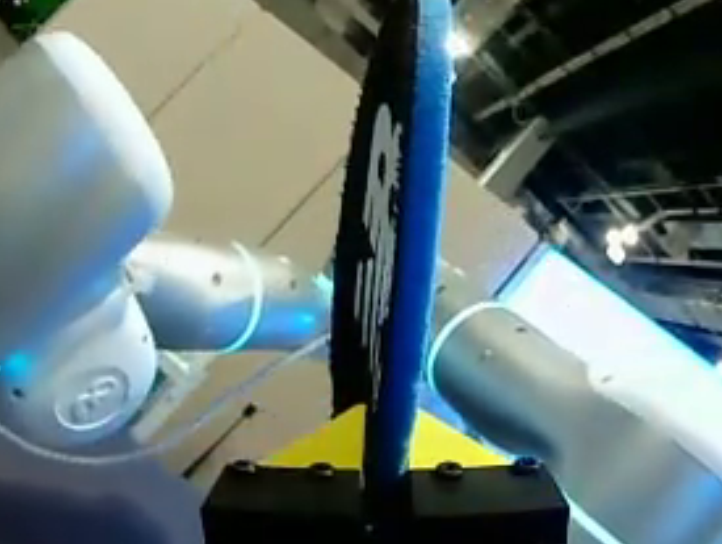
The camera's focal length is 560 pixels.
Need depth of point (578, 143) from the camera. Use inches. approx. 268.1 inches
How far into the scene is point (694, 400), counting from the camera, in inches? approx. 61.1 inches
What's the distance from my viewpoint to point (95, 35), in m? approx. 2.107 metres
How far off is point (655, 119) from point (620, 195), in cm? approx. 173.2 centimetres
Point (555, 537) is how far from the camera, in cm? approx. 7.4 centimetres
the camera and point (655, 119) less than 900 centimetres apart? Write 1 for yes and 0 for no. 1
